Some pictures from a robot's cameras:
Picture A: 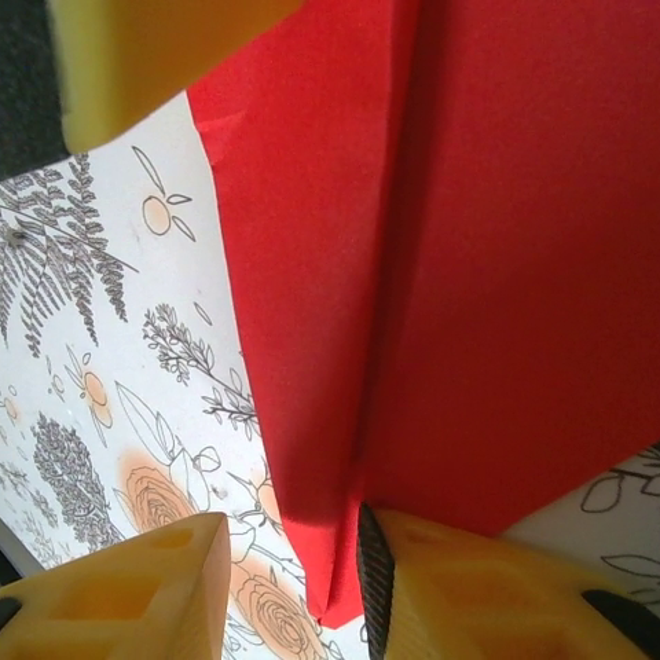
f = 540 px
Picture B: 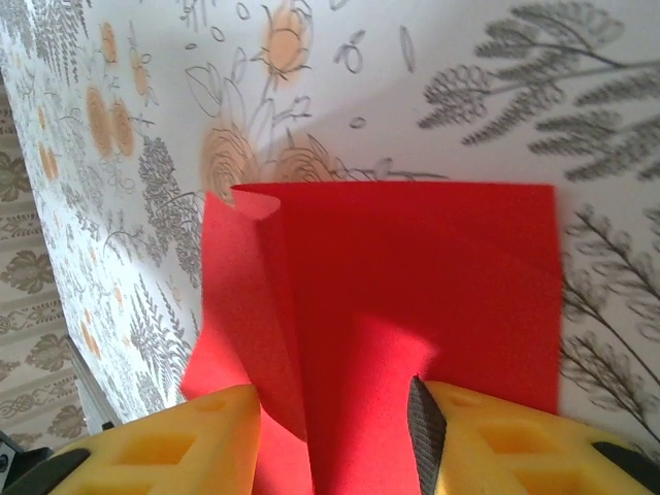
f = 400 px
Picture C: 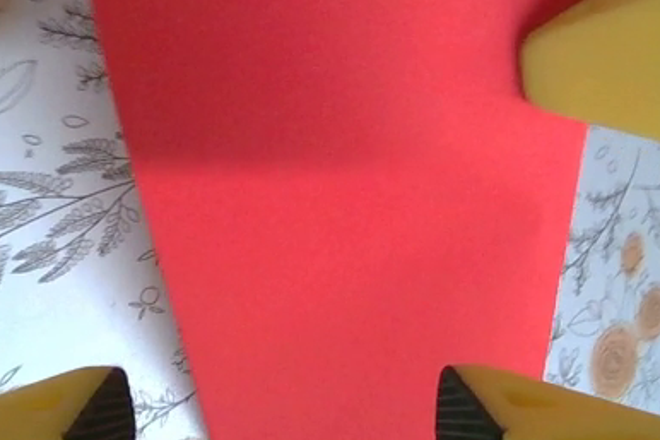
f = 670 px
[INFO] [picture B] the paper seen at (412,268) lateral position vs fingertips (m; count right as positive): 0.016
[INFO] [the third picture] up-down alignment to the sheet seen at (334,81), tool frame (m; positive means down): -0.025
